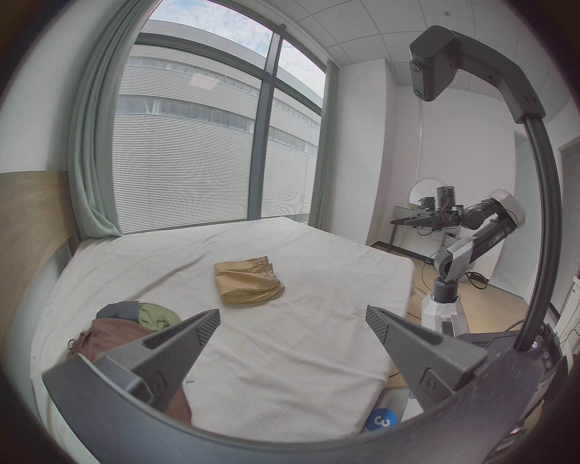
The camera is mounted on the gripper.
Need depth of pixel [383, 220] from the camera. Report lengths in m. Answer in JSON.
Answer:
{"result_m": 2.40}
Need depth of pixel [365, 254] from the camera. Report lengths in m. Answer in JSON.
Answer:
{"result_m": 1.05}
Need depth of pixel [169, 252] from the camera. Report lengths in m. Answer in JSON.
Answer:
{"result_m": 0.72}
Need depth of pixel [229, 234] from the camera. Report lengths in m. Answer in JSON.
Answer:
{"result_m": 1.11}
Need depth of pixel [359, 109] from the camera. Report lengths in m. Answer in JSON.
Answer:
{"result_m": 1.71}
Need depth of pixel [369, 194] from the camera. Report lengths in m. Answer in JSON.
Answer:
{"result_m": 1.92}
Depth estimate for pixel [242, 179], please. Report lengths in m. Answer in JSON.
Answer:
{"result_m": 1.55}
